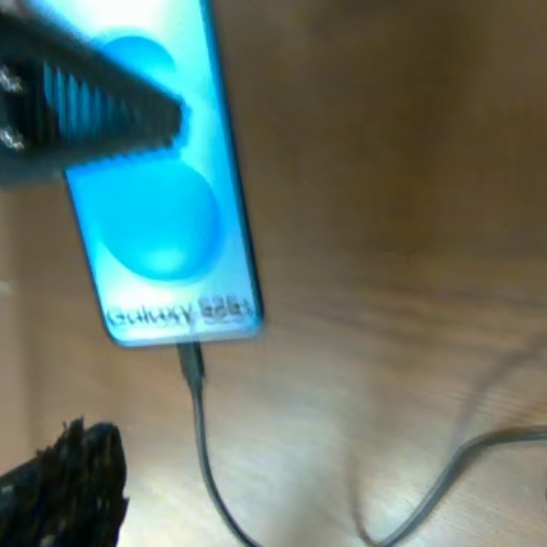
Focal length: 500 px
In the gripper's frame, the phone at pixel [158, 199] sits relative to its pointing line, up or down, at 1.3cm up.
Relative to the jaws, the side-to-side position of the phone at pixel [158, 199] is 8.0cm to the left.
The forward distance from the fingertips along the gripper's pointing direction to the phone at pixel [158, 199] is 12.8cm.
